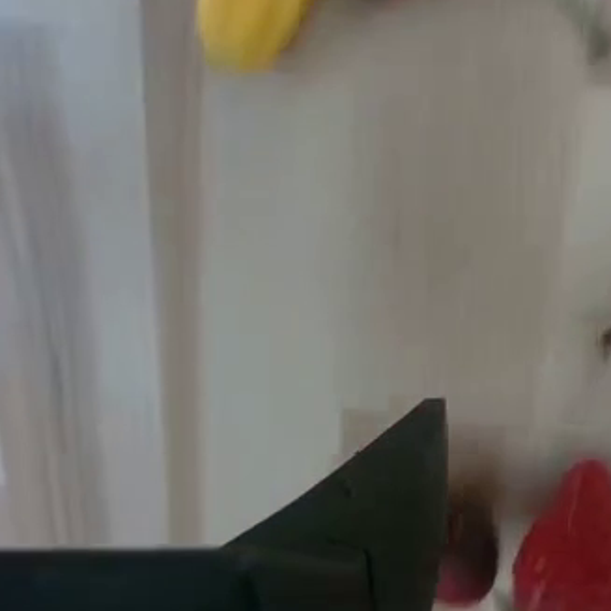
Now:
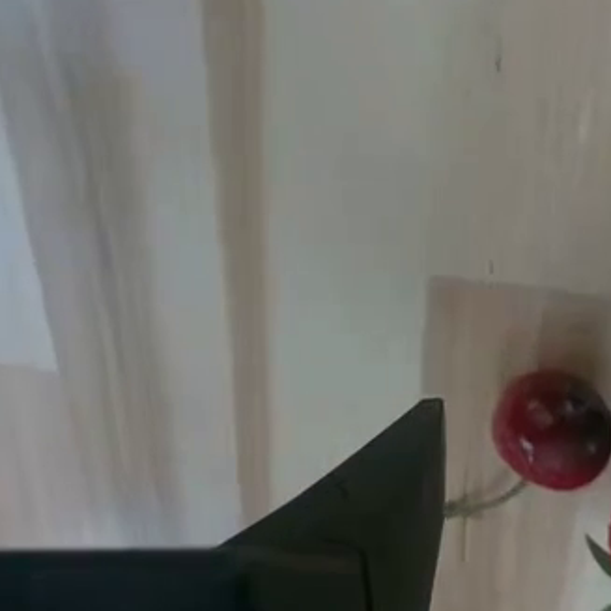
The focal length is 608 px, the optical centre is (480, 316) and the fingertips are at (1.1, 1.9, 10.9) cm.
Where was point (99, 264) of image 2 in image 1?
[51, 386]
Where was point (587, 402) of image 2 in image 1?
[479, 528]
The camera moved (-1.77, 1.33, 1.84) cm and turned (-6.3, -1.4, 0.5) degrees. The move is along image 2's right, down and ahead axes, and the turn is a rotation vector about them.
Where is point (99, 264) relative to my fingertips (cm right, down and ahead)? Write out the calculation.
Match in image 1: (51, 386)
Lens distortion: small
With the camera's turn undone = (51, 386) rotated by (6.3, 1.4, -0.5) degrees = (76, 322)
Parallax in y = 322 − 264 = 58 px
Pixels from centre = 322 − 316 = 6 px
Depth = (focal length × move down − pixels from centre × move ahead) / parallax = (608 × 1.33 − 6 × 1.84) / 58 = (808.64 − 11.04) / 58 = 797.6 / 58 = 13.8 cm
Right of the camera = (x − centre x) × depth / focal length = (99 − 480) × 13.8 / 608 = -8.6 cm
Down from the camera = (y − centre y) × depth / focal length = (264 − 316) × 13.8 / 608 = -1.2 cm
From the fingertips = (right, down, depth) − fingertips = (-8.6, -1.2, 13.8) − (1.1, 1.9, 10.9) = (-9.7, -3.1, 2.9) cm
Would the fingertips close on that exact spot? no
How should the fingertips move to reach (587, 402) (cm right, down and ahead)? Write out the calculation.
Match in image 1: (479, 528)
Lens distortion: small
With the camera's turn undone = (479, 528) rotated by (6.3, 1.4, -0.5) degrees = (495, 455)
Parallax in x = 495 − 587 = -92 px
Pixels from centre = 495 − 480 = 15 px
Depth = (focal length × move right − pixels from centre × move ahead) / parallax = (608 × (-1.77) − 15 × 1.84) / (-92) = (-1076.16 − 27.6) / (-92) = -1103.76 / (-92) = 12.0 cm
Right of the camera = (x − centre x) × depth / focal length = (587 − 480) × 12.0 / 608 = 2.1 cm
Down from the camera = (y − centre y) × depth / focal length = (402 − 316) × 12.0 / 608 = 1.7 cm
From the fingertips = (right, down, depth) − fingertips = (2.1, 1.7, 12.0) − (1.1, 1.9, 10.9) = (1.0, -0.2, 1.1) cm
Would the fingertips close on that exact spot? maybe
